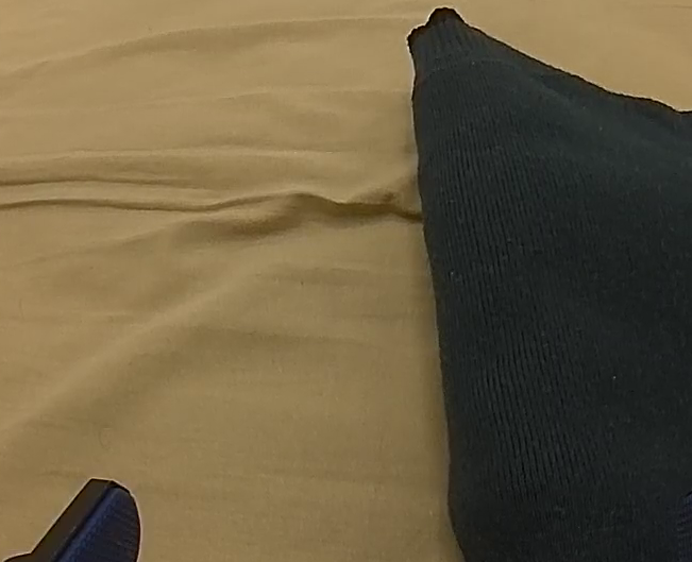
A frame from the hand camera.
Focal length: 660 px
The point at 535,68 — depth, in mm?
Its depth is about 285 mm.

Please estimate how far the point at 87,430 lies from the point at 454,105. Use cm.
19.6 cm or so.

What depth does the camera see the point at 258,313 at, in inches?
Depth: 9.1 in.

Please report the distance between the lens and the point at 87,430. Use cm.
Depth: 20.8 cm.

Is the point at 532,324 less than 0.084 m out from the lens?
no

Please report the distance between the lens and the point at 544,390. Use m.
Looks like 0.189 m.

